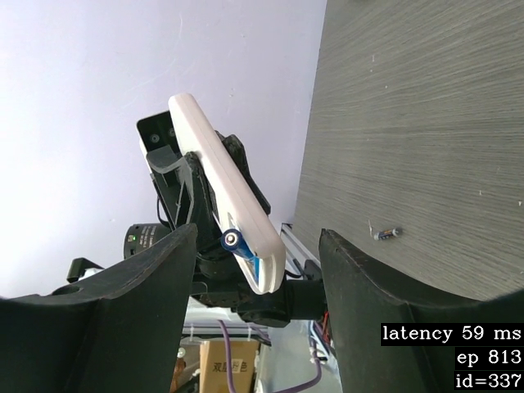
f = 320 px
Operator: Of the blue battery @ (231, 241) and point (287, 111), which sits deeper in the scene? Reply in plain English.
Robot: Point (287, 111) is deeper.
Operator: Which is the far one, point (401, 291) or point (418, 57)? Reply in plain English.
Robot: The more distant is point (418, 57).
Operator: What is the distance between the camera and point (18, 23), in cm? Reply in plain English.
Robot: The camera is 61.6 cm from point (18, 23).
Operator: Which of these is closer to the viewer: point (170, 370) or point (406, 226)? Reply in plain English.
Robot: Point (170, 370), it seems.
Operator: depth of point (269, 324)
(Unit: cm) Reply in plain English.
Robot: Around 47.4 cm.
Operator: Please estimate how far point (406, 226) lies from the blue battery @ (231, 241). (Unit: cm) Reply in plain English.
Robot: My estimate is 26.7 cm.
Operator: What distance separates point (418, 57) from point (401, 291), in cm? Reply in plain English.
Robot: Best guess: 36.4 cm.
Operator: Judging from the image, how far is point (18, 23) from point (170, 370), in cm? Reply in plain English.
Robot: Looks like 77.9 cm.
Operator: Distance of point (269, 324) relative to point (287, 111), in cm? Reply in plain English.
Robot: About 47.7 cm.
